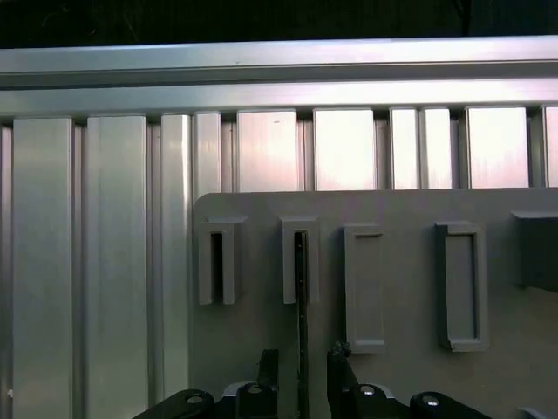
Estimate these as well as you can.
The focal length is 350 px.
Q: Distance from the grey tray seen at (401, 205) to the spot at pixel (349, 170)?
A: 3.1 cm
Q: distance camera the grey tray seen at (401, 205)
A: 17.0 cm
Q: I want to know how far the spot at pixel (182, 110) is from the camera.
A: 18.0 cm
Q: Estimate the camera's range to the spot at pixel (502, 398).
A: 16.8 cm
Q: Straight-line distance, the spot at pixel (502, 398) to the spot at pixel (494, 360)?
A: 1.9 cm
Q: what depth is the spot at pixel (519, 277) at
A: 16.9 cm
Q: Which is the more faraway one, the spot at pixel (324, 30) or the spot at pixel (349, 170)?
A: the spot at pixel (324, 30)
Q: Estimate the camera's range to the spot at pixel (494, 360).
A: 16.8 cm
